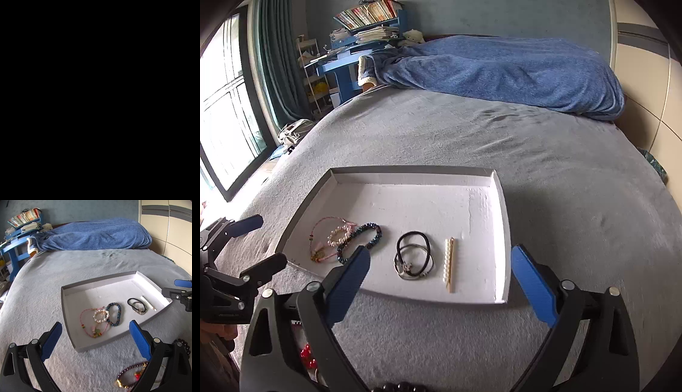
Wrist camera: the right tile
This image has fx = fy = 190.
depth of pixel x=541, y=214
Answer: The depth is 24.6 centimeters.
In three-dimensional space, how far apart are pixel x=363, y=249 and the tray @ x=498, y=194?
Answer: Approximately 18.2 centimeters.
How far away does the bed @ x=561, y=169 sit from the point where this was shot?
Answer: Approximately 32.3 centimeters.
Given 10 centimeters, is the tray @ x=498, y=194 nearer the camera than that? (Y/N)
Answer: N
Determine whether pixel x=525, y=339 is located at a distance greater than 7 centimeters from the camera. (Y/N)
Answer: Y
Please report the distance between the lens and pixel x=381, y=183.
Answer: Estimated at 30.6 centimeters.
